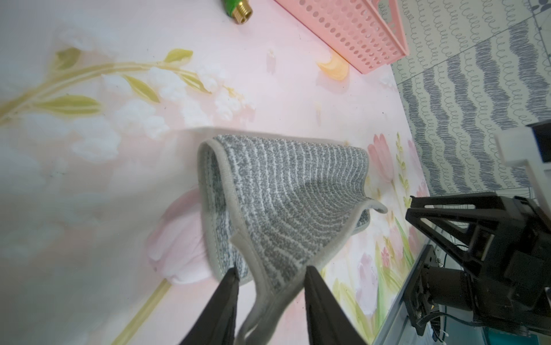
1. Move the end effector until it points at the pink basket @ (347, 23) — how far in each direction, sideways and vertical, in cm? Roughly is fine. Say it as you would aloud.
Twelve centimetres to the right, then fourteen centimetres up
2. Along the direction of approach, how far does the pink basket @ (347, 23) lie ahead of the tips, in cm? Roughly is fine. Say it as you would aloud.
Thirty-one centimetres
